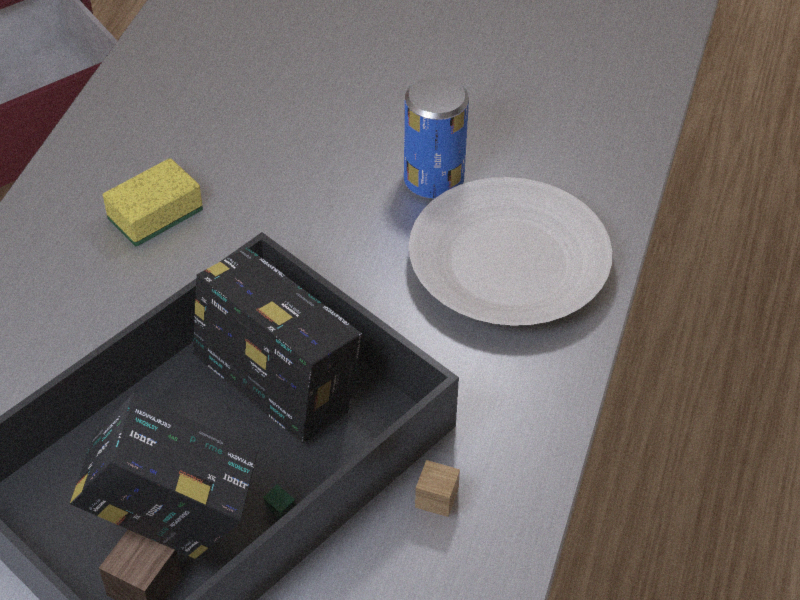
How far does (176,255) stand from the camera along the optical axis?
1.453m

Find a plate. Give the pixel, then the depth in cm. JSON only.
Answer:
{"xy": [510, 251], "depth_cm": 145.5}

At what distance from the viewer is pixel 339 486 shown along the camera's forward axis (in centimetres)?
119.2

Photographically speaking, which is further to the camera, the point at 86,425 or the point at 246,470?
the point at 86,425

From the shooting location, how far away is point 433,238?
4.768 feet

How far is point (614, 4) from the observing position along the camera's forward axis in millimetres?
1739

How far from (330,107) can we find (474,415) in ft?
1.517

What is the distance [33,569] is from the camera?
1.137 m

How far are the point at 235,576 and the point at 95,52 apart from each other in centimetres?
138.3

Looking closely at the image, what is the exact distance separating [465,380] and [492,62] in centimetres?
48.0

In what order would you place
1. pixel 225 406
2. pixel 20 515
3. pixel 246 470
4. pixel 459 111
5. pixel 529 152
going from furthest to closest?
pixel 529 152 > pixel 459 111 > pixel 225 406 > pixel 20 515 > pixel 246 470

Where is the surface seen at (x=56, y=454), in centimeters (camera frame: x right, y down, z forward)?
(-31.5, 14.2, 128.4)

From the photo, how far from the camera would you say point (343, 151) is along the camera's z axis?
1559 mm

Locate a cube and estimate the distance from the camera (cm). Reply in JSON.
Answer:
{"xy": [140, 569], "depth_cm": 115.4}

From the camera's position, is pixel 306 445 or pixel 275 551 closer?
pixel 275 551

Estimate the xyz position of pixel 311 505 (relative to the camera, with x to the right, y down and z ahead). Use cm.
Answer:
(-7.4, 17.2, 117.1)

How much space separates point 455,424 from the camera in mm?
1309

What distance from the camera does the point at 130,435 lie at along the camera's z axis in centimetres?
109.9

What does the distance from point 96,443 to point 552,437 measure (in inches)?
16.57
